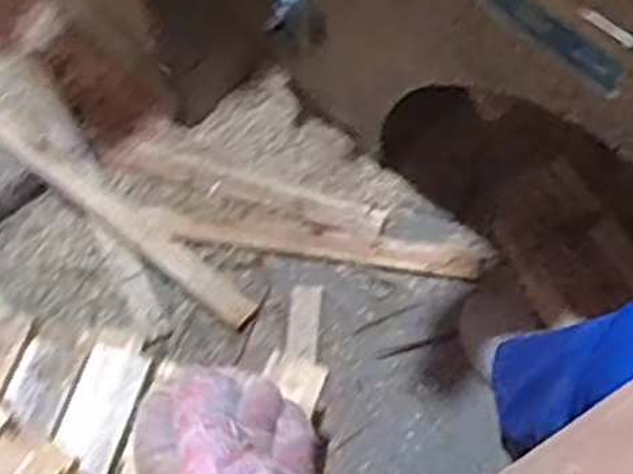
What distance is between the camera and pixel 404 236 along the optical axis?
1.207 m

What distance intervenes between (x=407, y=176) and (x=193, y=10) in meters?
0.361

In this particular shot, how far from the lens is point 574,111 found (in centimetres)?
80.4

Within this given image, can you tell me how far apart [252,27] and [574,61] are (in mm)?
495

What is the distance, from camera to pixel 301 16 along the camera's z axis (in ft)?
3.574

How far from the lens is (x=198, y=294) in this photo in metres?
1.174

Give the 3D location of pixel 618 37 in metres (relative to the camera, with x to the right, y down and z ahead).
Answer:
(0.241, -0.159, 0.703)

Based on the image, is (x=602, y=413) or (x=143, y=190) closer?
(x=602, y=413)

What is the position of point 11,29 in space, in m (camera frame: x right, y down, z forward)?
(-0.446, -0.304, 1.379)

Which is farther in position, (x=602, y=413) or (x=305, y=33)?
(x=305, y=33)

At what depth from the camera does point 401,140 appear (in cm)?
122.3

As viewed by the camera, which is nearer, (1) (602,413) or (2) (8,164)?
(1) (602,413)

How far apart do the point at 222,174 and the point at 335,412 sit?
14.96 inches

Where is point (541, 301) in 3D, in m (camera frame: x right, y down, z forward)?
(0.296, 0.084, 1.141)

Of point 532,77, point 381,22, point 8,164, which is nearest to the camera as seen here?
point 532,77

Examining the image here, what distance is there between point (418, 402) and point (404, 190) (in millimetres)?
310

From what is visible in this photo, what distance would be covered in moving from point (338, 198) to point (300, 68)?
18.0cm

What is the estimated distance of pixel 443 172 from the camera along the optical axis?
122.6cm

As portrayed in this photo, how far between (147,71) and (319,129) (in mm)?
246

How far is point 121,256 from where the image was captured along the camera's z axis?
120.3 cm

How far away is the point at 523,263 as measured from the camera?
1158 mm

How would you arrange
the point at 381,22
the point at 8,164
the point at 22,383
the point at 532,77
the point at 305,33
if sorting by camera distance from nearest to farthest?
1. the point at 22,383
2. the point at 532,77
3. the point at 381,22
4. the point at 305,33
5. the point at 8,164

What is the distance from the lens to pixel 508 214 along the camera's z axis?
1210mm
